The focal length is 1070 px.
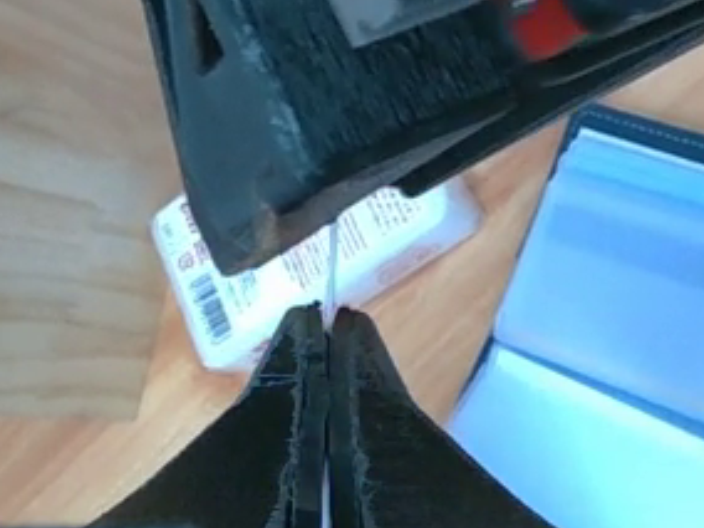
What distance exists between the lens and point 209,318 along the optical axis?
0.391m

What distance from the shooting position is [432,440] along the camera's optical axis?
0.098 m

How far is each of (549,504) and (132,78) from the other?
0.212 meters

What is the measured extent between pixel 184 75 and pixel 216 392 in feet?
0.966

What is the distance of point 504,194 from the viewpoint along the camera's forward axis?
1.227 ft

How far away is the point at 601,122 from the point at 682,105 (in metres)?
0.027

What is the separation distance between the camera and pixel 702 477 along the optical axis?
320 mm

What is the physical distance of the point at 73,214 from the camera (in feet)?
1.264

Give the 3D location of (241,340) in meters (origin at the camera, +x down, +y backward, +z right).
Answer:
(0.027, -0.384, -0.039)

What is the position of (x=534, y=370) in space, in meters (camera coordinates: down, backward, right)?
(0.034, -0.349, 0.058)

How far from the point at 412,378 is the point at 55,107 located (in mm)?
156

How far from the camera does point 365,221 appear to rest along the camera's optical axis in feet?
1.199

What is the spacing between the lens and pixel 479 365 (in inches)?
14.28

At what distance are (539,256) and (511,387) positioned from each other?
0.143 ft

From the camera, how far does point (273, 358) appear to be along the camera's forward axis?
0.122 metres

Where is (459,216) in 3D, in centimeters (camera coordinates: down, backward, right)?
(-1.6, -36.4, 3.6)

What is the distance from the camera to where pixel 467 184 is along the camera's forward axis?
0.381 meters
